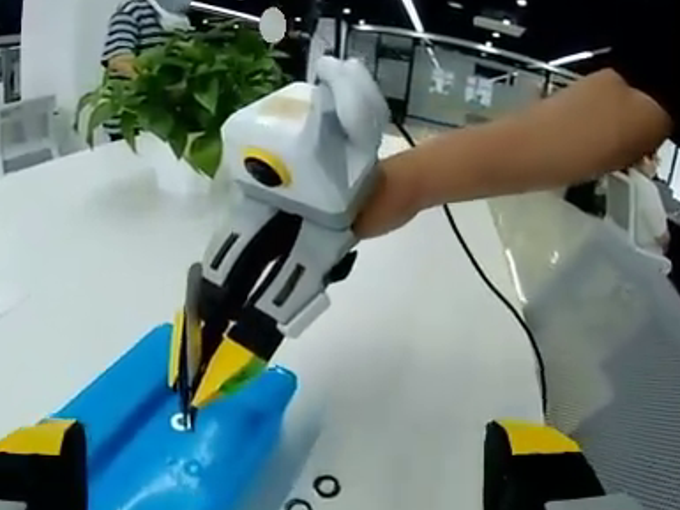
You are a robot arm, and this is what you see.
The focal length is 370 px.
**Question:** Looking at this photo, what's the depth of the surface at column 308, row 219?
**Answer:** Maybe 211mm.

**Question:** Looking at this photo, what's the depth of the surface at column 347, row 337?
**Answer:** Maybe 378mm.

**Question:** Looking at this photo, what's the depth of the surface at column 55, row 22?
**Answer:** Maybe 1919mm.

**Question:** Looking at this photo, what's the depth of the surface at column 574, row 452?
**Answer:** Maybe 78mm.

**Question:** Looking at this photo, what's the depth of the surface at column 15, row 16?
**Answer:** Maybe 2606mm.

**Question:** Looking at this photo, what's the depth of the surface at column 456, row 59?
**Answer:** Maybe 5178mm.

